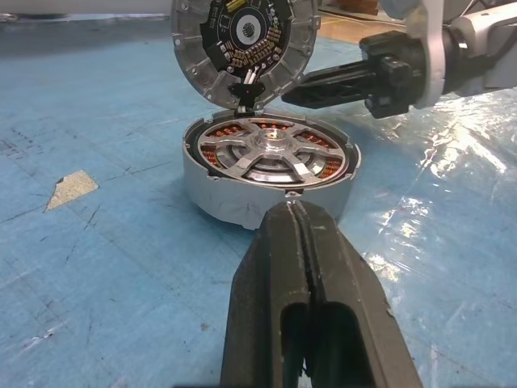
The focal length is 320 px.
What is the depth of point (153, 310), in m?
0.118
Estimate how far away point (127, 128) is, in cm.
24.0
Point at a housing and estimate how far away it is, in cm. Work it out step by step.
Location: (212, 191)
Endpoints: (184, 172), (357, 170)
Apparent size = √((357 − 184)² + (172 − 170)²) = 173 px
Real size ≈ 8.5 cm
Depth = focal length × real size ÷ apparent size = 320 × 8.5 ÷ 173 = 15.7 cm
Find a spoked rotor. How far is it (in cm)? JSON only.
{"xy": [271, 153], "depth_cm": 15.9}
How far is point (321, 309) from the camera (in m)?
0.060
